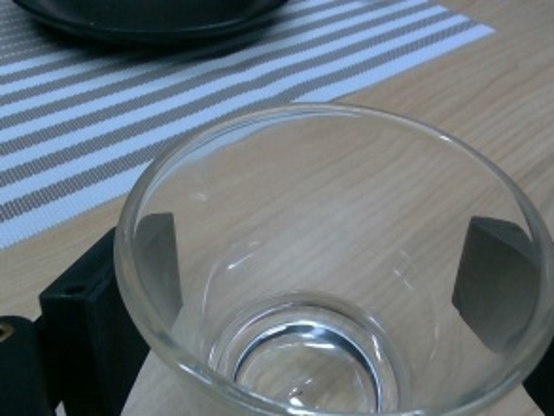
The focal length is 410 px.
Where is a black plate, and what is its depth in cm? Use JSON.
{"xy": [131, 31], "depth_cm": 24.7}
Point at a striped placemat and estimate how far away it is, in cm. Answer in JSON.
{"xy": [44, 118], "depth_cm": 22.9}
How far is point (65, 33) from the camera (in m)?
0.294
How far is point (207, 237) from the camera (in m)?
0.112
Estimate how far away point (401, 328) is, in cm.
12.7
